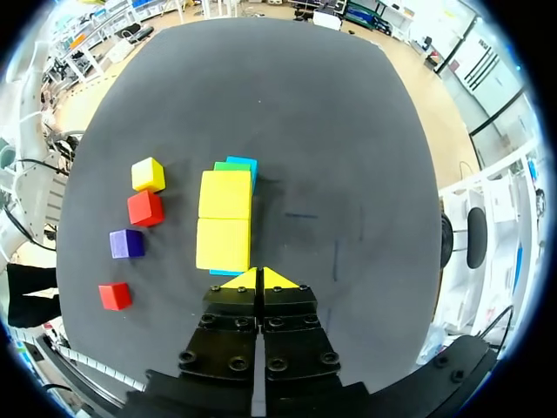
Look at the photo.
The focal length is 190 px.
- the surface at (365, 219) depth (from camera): 7.8 inches
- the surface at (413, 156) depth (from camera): 8.8 inches
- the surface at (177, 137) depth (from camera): 8.3 inches
